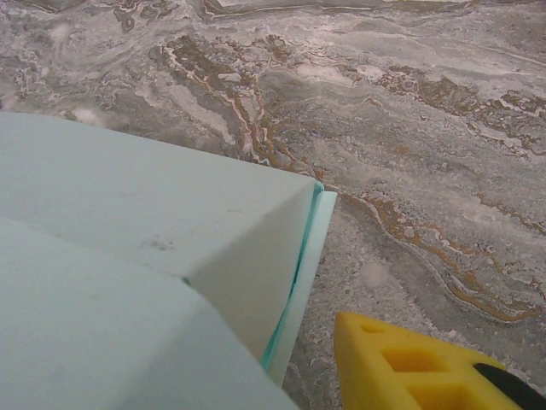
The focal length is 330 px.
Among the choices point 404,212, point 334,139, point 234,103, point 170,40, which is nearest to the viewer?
point 404,212

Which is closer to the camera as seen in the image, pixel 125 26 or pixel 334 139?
pixel 334 139

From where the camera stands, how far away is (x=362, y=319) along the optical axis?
8.5 cm

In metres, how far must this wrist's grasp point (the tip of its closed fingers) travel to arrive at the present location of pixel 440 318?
0.089

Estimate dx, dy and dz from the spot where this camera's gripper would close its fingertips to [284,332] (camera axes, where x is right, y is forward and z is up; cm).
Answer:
(0.2, 1.2, -0.5)

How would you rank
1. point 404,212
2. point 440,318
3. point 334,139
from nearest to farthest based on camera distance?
point 440,318 < point 404,212 < point 334,139

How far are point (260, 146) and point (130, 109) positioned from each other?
0.313 ft

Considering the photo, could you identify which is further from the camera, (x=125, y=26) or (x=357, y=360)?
(x=125, y=26)

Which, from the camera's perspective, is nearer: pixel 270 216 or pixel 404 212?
pixel 270 216

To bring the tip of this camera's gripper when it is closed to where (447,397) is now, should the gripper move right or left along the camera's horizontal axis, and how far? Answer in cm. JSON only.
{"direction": "right", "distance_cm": 3.0}

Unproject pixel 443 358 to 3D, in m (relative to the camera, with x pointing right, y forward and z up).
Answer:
(0.034, 0.065, -0.030)

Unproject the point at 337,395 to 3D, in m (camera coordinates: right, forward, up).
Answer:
(0.026, 0.134, -0.077)

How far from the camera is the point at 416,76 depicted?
21.3cm

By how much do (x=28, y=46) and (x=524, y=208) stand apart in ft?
1.178

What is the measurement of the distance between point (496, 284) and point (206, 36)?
0.805ft

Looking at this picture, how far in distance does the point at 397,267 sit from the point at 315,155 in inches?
2.96

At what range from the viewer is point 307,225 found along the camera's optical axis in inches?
4.85

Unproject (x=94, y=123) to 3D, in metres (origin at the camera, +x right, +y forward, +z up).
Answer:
(-0.118, 0.217, 0.054)

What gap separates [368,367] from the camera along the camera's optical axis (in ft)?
0.207

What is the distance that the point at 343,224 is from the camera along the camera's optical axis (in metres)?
0.169

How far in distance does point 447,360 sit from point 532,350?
0.345ft

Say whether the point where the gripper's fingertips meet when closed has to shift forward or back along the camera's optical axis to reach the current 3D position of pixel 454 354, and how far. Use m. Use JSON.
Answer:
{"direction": "back", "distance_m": 0.026}

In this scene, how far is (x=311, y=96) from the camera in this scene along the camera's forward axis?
212 millimetres

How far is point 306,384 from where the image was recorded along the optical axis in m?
0.136

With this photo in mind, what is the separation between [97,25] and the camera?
0.269m

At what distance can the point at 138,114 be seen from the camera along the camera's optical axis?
217 mm

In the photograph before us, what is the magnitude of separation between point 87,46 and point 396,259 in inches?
10.67
